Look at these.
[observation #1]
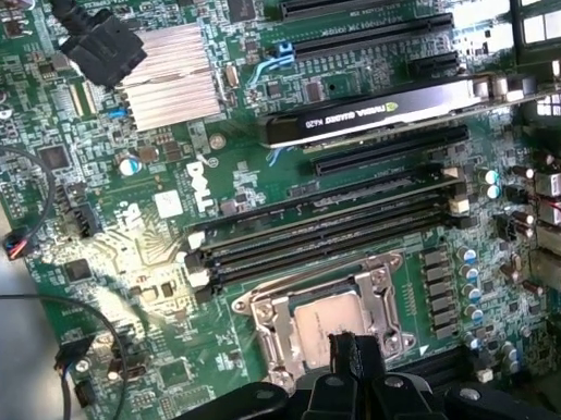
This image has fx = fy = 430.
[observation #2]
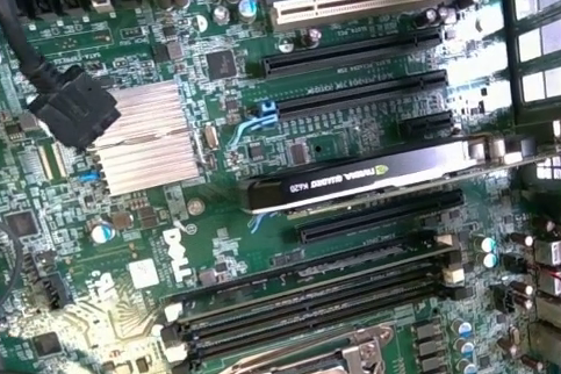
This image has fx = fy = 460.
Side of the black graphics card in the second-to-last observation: right.
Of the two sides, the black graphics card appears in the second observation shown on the right.
